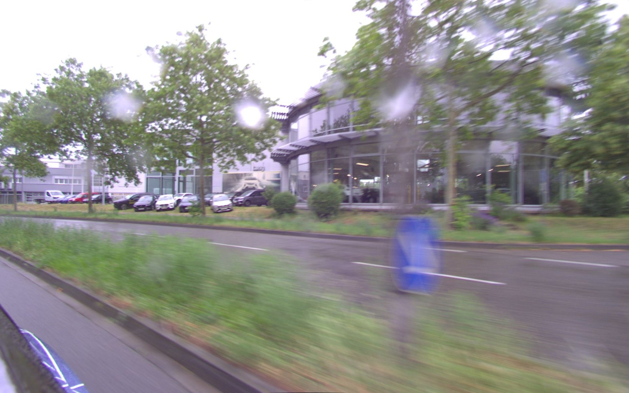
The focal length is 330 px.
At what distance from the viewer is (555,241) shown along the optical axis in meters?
9.74

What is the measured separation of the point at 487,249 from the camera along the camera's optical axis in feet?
30.9

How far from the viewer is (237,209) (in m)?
32.9

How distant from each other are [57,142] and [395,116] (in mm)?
34060

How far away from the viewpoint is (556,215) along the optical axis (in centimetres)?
1925

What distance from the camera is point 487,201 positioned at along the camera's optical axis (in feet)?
70.8

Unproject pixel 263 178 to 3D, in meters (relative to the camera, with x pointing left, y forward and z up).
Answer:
(5.61, 39.92, 2.01)

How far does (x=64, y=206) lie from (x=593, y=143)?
60.3 meters

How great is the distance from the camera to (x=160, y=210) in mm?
32915

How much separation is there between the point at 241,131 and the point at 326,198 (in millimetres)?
6312

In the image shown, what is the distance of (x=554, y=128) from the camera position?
1710 cm

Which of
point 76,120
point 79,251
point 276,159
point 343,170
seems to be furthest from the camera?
point 276,159

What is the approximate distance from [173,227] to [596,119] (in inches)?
839

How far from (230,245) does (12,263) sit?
18.2 feet

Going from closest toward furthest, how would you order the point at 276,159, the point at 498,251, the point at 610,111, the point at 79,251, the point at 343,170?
the point at 79,251 < the point at 498,251 < the point at 610,111 < the point at 343,170 < the point at 276,159

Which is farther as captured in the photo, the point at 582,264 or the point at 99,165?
the point at 99,165

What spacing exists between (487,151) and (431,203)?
6.06 meters

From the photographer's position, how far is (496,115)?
1257 centimetres

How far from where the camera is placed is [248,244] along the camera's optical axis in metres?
11.1

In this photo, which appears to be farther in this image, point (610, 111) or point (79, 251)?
point (610, 111)

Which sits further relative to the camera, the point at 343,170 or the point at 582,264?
the point at 343,170

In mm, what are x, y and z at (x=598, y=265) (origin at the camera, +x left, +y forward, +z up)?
(-6128, 6927, -1441)

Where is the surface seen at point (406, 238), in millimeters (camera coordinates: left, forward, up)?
(-3124, 10512, -1336)
